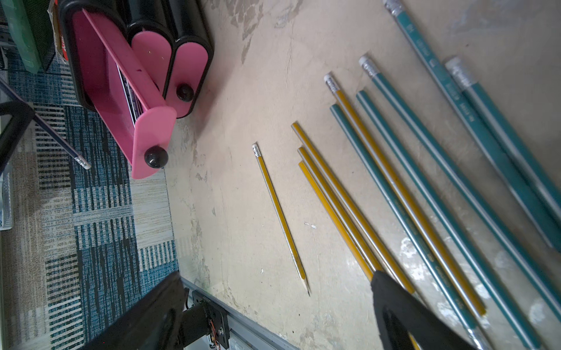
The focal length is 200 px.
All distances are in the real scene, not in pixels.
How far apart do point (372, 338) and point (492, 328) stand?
88 millimetres

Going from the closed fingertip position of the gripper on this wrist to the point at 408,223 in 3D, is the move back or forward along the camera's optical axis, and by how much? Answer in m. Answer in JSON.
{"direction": "forward", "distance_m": 0.046}

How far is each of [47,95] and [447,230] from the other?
97.8 centimetres

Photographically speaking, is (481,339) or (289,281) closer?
(481,339)

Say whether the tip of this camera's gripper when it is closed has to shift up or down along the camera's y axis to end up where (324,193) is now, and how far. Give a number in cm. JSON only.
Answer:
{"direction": "up", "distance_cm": 3.2}

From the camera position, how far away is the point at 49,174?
0.58 meters

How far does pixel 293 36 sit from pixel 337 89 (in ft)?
0.28

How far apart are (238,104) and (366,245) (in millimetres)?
246

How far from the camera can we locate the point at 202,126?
41.3cm

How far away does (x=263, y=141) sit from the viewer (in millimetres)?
265

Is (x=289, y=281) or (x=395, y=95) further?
(x=289, y=281)

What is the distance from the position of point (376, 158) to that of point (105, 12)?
14.08 inches

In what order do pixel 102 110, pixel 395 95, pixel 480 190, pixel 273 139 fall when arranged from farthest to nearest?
pixel 102 110
pixel 273 139
pixel 395 95
pixel 480 190

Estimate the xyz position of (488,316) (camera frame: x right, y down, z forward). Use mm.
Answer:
(126, 80, 118)

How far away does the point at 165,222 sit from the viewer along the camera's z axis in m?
0.74

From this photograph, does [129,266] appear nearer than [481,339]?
No

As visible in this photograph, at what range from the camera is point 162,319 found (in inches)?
3.14

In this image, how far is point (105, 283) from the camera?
1.994ft

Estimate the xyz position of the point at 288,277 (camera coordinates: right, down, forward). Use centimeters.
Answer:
(1.5, 12.3, 25.1)

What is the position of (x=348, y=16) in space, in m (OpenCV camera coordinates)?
(0.060, -0.123, 0.165)

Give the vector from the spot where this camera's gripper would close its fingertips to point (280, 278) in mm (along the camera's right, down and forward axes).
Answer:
(4, 81, 168)

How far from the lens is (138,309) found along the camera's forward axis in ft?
0.23

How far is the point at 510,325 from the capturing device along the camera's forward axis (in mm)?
112

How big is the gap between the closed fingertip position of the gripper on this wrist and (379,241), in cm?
10.5

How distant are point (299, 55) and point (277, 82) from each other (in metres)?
0.04

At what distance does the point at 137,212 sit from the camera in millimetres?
691

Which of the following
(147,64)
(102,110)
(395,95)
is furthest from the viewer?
(102,110)
